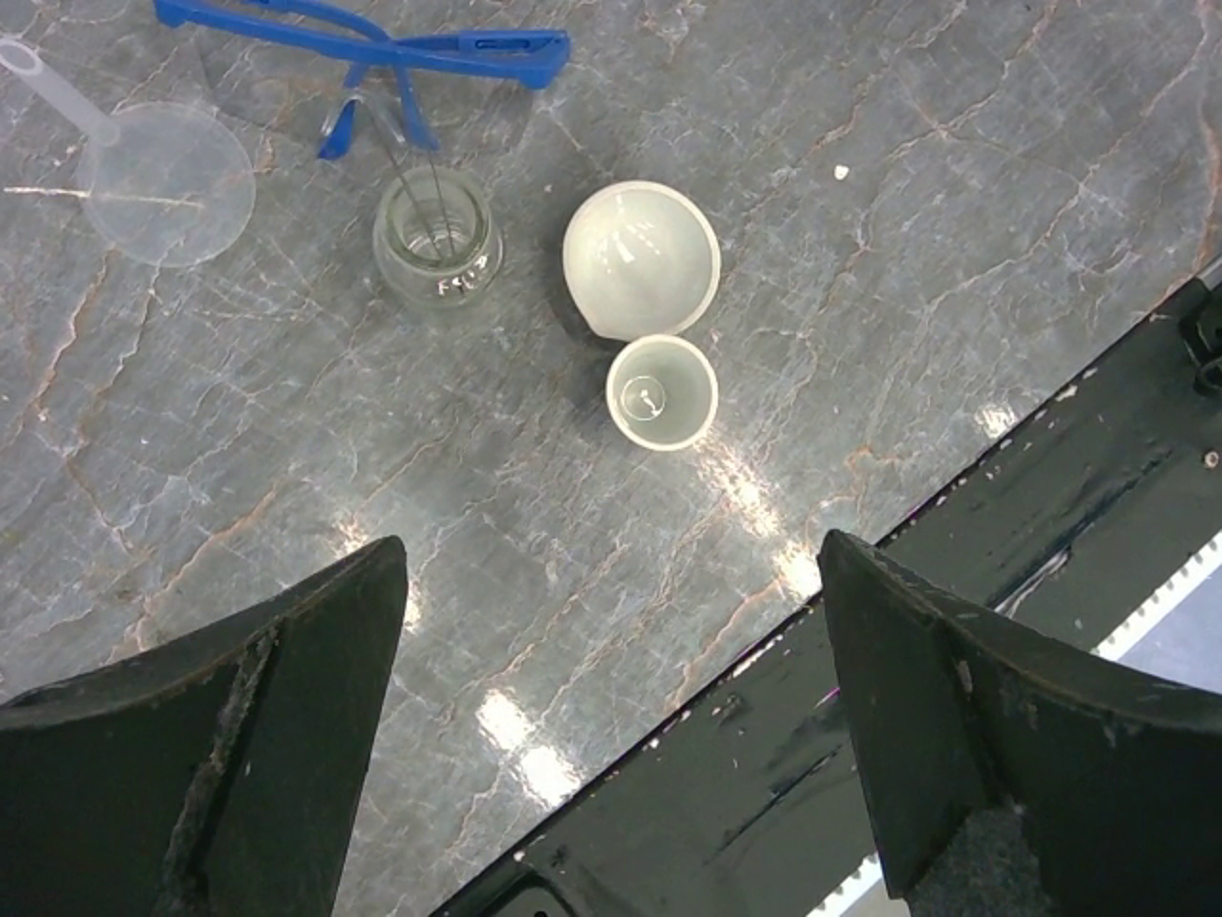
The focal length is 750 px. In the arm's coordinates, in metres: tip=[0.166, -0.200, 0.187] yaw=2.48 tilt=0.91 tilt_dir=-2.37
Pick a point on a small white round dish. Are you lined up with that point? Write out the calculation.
Small white round dish: at (642, 256)
Where the gripper would land, going straight down: (546, 512)
Offset right in the image ≈ 0.038 m
Offset up in the image ≈ 0.107 m
Image right, in the arm's axes = (cos(yaw), sin(yaw)) = (cos(2.48), sin(2.48)) = (-0.789, 0.614)
Image up, in the arm's axes = (-sin(yaw), cos(yaw)) = (-0.614, -0.789)
Move = offset right × image right + offset up × image up = 0.038 × (-0.789, 0.614) + 0.107 × (-0.614, -0.789) = (-0.096, -0.061) m
Target = tip + move = (0.166, -0.200) + (-0.096, -0.061) = (0.070, -0.261) m
Distance to move = √((-0.096)² + (-0.061)²) = 0.114 m
Lined up (within 0.02 m)? 0.114 ≥ 0.02, so no
